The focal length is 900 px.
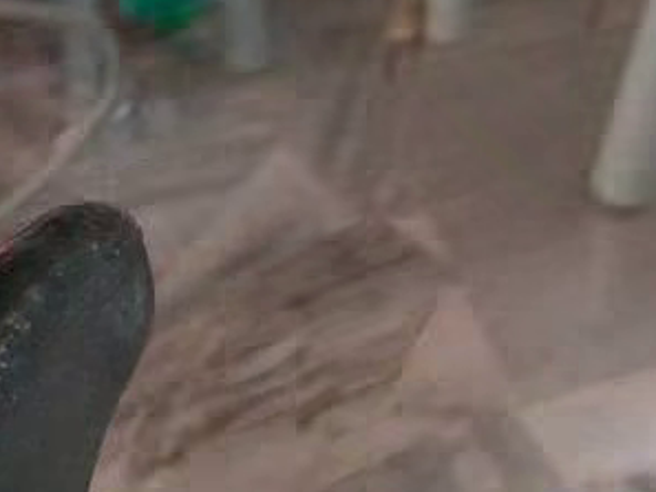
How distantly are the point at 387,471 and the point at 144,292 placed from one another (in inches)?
33.66

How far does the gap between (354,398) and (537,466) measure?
0.671 ft

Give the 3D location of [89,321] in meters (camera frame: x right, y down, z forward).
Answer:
(-0.022, 0.007, 0.084)

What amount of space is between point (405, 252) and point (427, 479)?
308 millimetres

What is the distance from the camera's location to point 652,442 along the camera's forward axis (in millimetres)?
931

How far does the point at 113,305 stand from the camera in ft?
0.303

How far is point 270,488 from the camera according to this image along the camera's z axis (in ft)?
3.010

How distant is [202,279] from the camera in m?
1.107

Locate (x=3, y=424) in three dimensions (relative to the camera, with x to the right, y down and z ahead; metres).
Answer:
(-0.024, 0.013, 0.068)

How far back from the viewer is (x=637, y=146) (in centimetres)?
108.2

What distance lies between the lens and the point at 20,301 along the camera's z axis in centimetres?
7.4

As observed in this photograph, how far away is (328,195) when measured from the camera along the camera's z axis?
3.929 feet

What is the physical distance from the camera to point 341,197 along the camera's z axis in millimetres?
1193

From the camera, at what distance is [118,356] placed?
0.097 meters

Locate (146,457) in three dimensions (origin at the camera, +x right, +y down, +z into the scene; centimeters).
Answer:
(-18.5, 21.7, 94.6)
